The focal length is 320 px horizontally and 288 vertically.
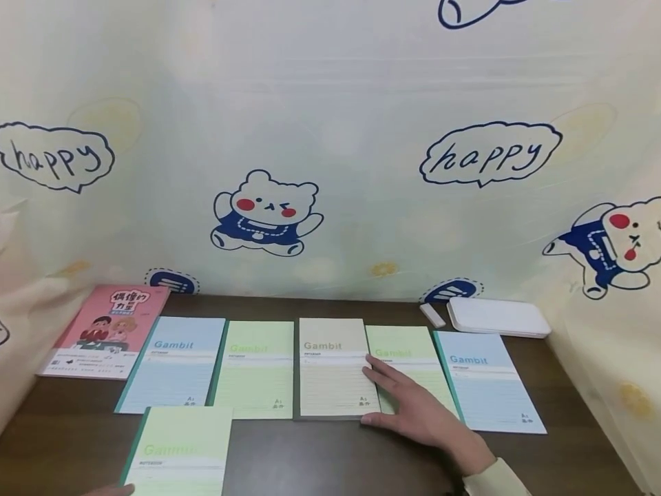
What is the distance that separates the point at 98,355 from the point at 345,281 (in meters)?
0.512

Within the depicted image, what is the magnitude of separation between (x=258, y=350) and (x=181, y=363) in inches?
5.81

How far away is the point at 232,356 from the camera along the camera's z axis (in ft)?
2.051

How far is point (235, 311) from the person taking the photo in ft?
2.312

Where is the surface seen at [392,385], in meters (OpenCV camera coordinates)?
(0.105, 0.260, 0.560)

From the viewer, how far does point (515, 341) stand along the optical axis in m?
0.751

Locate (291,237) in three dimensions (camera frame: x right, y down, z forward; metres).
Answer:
(-0.072, -0.021, 0.596)

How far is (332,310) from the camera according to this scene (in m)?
0.735

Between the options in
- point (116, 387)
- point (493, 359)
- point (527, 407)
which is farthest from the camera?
point (493, 359)

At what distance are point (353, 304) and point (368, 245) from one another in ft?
0.712

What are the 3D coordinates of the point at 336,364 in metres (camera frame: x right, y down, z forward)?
(0.011, 0.242, 0.611)

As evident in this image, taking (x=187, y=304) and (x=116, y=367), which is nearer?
(x=116, y=367)

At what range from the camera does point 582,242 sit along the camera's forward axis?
64.0cm

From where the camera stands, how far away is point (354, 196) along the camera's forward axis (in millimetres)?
516

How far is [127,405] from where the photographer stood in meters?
0.532

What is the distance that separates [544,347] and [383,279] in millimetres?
394

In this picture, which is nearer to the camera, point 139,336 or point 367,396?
point 367,396

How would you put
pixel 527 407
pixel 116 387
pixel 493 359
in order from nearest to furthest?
pixel 116 387 → pixel 527 407 → pixel 493 359

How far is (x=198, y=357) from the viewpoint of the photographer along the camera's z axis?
616 mm

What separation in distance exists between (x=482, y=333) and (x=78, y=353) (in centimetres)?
83.3

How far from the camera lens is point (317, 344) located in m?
0.647

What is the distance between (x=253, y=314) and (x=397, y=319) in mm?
324
